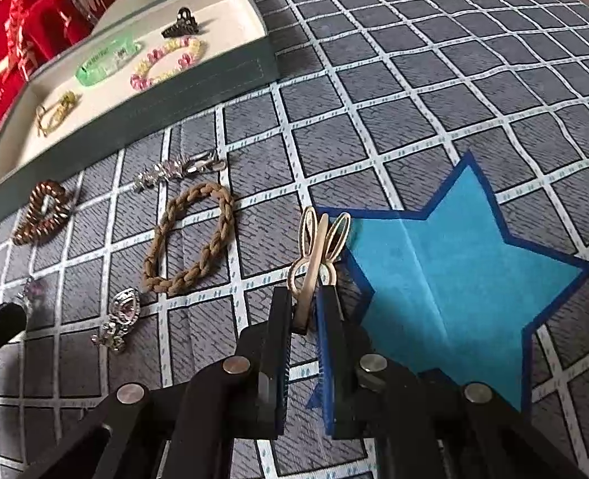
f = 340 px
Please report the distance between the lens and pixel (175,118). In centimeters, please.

21.4 cm

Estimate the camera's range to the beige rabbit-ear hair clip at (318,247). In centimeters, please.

14.2 cm

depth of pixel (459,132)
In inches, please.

6.3 in

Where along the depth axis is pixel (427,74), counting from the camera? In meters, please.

0.188 m

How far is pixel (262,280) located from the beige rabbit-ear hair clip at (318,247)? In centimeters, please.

2.9 cm

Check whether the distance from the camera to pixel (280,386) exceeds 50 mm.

Yes

